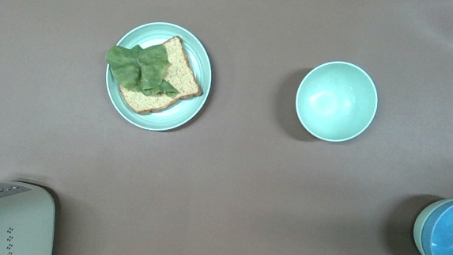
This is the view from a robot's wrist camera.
What's the actual width across the green bowl at pixel <336, 94>? -> 13.4cm
Q: distance between the blue bowl at pixel <434, 229> and the green bowl at pixel <336, 94>? -> 27.2cm
